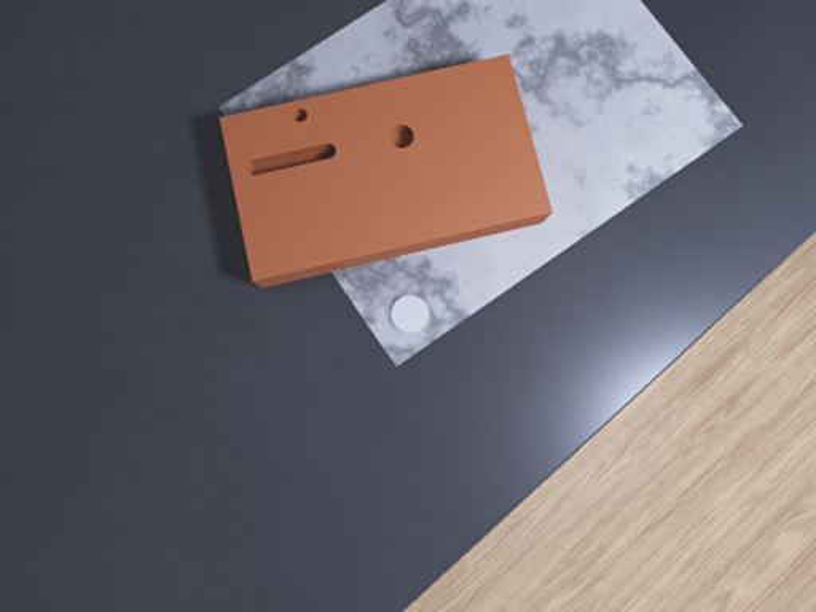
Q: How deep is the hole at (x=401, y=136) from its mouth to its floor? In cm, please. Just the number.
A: 0.9
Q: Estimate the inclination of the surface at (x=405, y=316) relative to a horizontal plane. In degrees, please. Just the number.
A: 0
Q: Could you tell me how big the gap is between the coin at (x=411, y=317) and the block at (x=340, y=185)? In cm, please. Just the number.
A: 2.6
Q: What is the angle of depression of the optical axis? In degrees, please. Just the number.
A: 83
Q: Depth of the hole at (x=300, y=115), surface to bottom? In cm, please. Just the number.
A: 0.8
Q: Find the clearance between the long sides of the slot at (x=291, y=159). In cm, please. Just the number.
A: 1.0
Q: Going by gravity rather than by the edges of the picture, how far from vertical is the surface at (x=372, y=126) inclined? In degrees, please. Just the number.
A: 90
